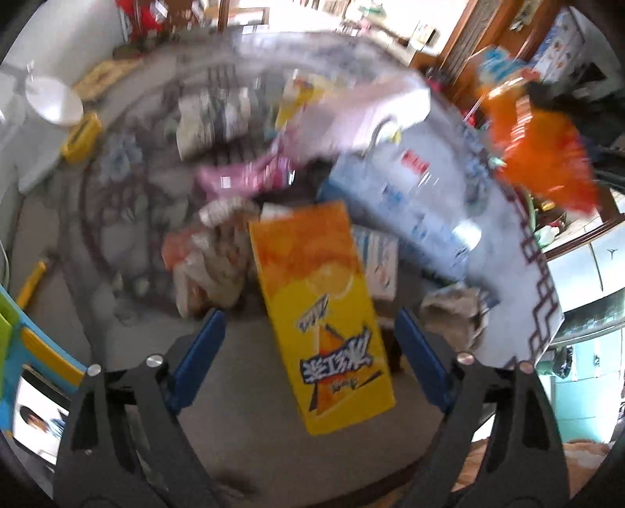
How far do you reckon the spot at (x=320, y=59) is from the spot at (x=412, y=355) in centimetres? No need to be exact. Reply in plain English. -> Straight line: 52 cm.
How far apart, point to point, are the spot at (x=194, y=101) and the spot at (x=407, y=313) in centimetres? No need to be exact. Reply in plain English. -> My estimate is 29 cm.
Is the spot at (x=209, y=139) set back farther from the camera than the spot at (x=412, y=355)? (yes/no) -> Yes.
